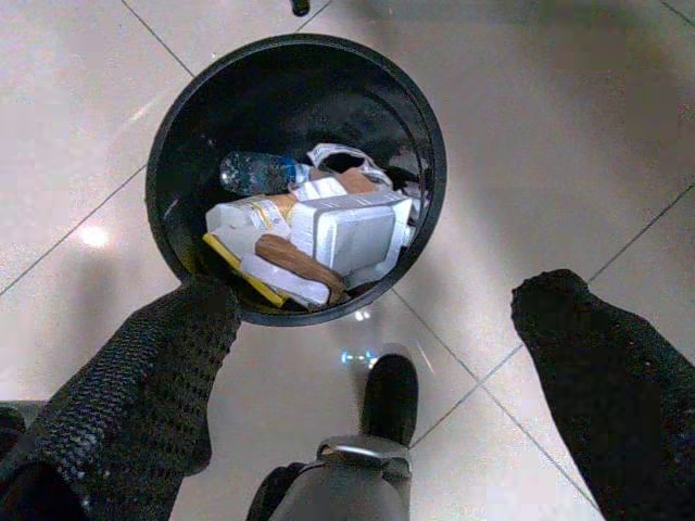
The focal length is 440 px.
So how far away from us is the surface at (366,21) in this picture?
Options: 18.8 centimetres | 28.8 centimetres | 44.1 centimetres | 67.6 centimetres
67.6 centimetres
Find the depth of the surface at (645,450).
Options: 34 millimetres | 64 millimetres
64 millimetres
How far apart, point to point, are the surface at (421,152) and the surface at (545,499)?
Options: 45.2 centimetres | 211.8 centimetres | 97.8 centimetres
45.2 centimetres
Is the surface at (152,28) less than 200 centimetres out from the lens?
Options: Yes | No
Yes
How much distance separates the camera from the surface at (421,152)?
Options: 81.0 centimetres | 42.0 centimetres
42.0 centimetres
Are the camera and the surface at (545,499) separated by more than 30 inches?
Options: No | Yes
No
